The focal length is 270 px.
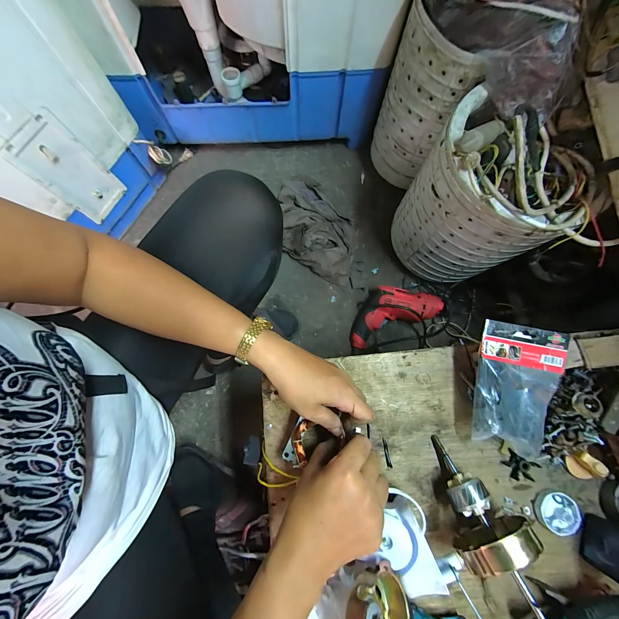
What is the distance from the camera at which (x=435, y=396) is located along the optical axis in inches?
14.59

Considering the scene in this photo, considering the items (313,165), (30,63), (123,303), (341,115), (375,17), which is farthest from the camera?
(313,165)

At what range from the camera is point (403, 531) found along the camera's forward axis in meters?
0.288

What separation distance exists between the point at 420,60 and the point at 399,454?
66.0cm

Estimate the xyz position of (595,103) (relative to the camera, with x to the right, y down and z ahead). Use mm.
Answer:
(436, -314, 410)

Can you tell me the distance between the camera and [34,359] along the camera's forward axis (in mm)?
193

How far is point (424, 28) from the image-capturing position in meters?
0.460

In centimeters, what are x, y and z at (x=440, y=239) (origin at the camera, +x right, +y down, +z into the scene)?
(26.3, -14.0, 54.2)

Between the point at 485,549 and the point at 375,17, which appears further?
the point at 375,17

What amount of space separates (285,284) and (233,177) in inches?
17.69

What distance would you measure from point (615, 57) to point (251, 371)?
0.837 m

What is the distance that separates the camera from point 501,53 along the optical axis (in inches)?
16.10

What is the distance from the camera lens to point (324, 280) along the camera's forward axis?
2.477ft

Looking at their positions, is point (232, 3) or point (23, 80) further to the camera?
point (232, 3)

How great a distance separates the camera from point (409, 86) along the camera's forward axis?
540mm

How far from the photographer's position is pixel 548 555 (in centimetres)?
32.7

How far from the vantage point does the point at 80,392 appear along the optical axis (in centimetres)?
22.7

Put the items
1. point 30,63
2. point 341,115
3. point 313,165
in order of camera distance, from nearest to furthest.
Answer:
point 30,63, point 341,115, point 313,165

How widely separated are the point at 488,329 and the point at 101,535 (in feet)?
1.648

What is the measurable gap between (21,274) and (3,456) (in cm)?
13.0

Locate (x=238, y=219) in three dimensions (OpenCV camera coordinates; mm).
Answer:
(-81, -102, 303)

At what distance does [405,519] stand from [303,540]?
0.129 meters

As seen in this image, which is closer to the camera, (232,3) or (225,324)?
(225,324)
